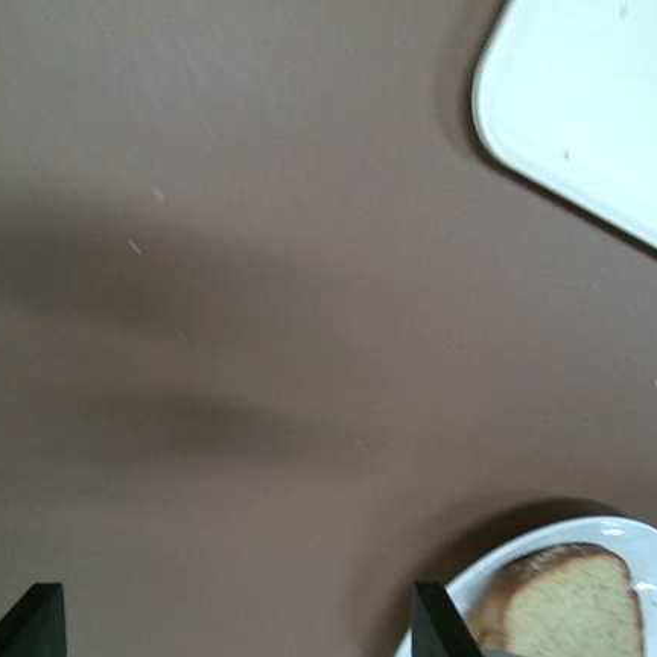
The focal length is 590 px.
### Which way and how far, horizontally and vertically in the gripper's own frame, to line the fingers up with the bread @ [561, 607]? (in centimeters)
right by 18.0 cm / down by 9.5 cm

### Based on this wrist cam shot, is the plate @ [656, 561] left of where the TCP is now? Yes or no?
no

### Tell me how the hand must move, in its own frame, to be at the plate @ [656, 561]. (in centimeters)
right by 25.5 cm / down by 7.9 cm / forward by 20.7 cm

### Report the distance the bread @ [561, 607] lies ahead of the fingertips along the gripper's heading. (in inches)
around 7.0 in

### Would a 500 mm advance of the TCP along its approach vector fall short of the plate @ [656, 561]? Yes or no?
no

